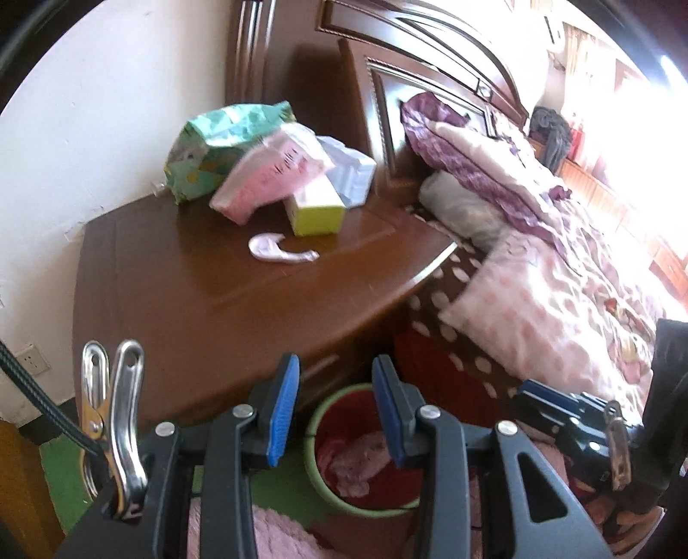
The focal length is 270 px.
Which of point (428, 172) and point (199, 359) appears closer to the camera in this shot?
point (199, 359)

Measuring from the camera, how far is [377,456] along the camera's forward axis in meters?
0.455

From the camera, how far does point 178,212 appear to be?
12.37 inches

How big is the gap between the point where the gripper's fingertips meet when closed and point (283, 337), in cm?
7.1

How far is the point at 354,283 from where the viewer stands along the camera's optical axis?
24.4 centimetres

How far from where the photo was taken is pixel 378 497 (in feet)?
1.416

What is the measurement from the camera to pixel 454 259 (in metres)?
0.421

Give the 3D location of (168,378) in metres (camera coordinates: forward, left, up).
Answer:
(0.151, 0.115, -0.059)

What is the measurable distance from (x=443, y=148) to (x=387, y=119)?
13.4cm

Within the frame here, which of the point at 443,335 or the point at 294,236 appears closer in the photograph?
the point at 294,236

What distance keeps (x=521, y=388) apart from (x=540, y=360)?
6.92 inches

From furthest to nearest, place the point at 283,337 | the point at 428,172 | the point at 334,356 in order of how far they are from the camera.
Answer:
the point at 428,172, the point at 334,356, the point at 283,337

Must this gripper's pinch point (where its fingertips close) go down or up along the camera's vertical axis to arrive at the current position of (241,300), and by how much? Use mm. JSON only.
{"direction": "up", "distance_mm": 29}

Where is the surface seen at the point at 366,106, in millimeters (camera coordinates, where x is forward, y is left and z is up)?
(365, -56, 318)

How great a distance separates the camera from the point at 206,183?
33.8 cm

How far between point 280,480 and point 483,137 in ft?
3.127

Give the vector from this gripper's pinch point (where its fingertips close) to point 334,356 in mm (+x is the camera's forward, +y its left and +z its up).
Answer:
(205, -2, -47)

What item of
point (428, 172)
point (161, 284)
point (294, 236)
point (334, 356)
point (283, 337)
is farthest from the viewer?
point (428, 172)

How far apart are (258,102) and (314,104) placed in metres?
0.119

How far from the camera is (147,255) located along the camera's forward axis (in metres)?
0.242

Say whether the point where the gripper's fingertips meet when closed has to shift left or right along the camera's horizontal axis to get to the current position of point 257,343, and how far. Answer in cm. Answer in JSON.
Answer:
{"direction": "left", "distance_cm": 5.5}

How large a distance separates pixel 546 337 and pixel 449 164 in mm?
365

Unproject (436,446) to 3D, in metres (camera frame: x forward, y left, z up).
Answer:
(0.062, -0.029, -0.044)

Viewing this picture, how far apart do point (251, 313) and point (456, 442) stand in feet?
0.579

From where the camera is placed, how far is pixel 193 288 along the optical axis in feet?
0.709

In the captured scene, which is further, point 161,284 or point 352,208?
point 352,208

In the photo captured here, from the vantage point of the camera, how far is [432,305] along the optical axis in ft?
1.286
